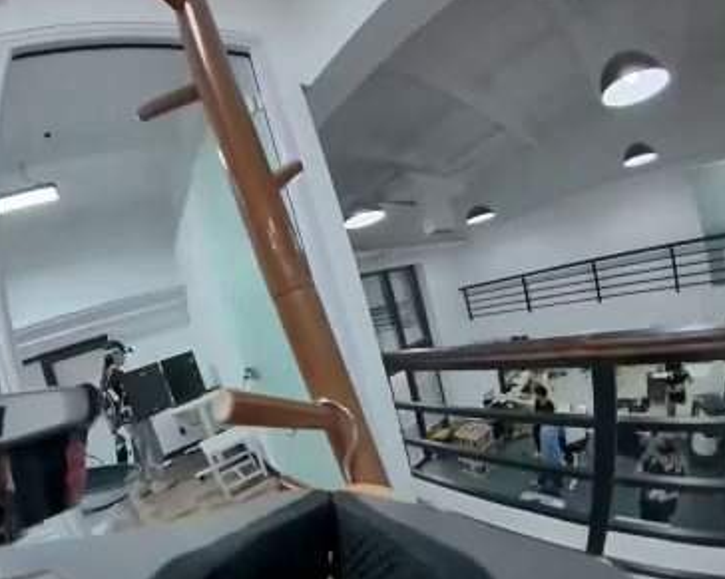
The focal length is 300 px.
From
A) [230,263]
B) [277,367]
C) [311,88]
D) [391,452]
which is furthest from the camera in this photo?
[230,263]

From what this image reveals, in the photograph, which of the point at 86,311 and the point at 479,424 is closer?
the point at 86,311

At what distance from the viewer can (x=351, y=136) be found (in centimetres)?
412.3

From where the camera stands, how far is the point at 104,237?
295.5 cm

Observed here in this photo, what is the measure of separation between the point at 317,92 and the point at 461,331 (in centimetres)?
690.5

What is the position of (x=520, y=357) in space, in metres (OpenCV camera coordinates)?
(0.477, 0.189, 0.841)

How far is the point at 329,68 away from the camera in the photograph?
1141mm

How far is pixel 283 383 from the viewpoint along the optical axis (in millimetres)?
1405

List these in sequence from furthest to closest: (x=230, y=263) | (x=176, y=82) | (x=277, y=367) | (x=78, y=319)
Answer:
(x=78, y=319), (x=176, y=82), (x=230, y=263), (x=277, y=367)

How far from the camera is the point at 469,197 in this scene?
21.288ft

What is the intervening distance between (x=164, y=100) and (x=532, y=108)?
18.433 feet

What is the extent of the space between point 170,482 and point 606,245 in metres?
7.722

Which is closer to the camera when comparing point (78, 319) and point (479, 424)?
point (78, 319)

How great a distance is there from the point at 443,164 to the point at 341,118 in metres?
2.624

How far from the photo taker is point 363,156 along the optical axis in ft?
15.432

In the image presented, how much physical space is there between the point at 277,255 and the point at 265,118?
3.812 ft

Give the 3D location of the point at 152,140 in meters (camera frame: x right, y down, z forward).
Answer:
(-2.060, -1.605, 2.561)

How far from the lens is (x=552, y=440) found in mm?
4586

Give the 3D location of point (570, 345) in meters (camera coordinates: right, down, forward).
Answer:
(0.573, 0.133, 0.741)

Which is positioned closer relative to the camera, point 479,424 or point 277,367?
point 277,367

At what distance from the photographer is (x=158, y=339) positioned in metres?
3.178

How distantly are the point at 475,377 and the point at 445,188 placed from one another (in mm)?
4574

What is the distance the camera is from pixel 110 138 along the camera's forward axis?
2.259m
